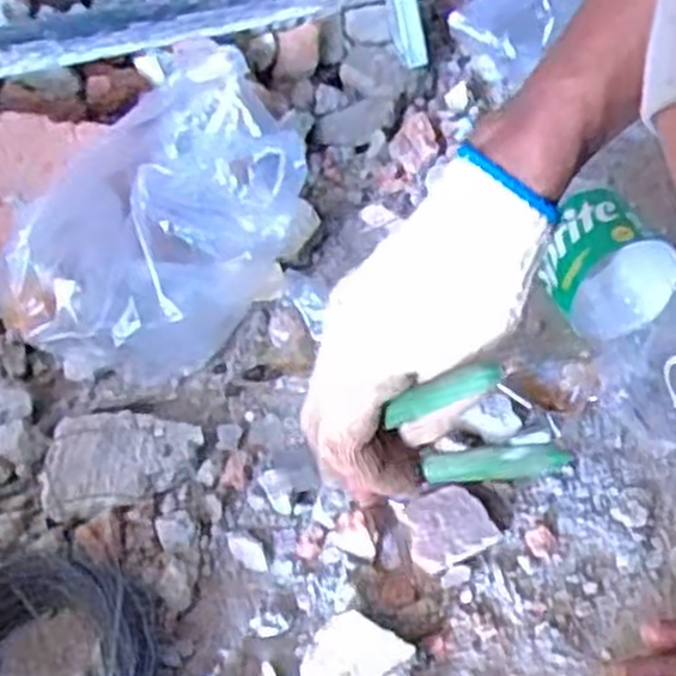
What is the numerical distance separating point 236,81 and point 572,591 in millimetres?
398

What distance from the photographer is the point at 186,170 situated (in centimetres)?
60.5

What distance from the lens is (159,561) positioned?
0.546 m

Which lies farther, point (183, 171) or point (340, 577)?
point (183, 171)

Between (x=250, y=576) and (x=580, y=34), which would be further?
(x=250, y=576)

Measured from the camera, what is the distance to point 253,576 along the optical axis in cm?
55.0

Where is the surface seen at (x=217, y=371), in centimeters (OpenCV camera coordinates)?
(-8.6, 2.4, 66.8)

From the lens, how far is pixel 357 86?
0.856 meters

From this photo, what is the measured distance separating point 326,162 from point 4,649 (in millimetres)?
474

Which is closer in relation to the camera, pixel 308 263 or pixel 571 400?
pixel 571 400

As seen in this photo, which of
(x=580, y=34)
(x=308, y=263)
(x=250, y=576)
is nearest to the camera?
(x=580, y=34)

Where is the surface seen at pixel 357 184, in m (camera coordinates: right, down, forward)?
(0.016, -0.129, 0.800)

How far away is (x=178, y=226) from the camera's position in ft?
2.075

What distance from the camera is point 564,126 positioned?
396 millimetres

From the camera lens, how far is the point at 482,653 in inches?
19.59

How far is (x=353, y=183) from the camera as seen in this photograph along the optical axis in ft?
2.630

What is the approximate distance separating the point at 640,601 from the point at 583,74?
0.955 ft

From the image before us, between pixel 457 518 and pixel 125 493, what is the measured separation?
20.4 centimetres

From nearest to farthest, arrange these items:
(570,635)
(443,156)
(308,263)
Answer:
(570,635)
(308,263)
(443,156)

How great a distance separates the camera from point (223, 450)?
61.1cm

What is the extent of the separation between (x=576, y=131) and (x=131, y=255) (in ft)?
1.205

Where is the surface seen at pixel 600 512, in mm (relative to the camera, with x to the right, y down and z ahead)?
(158, 105, 554)

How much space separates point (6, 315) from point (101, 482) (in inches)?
6.21
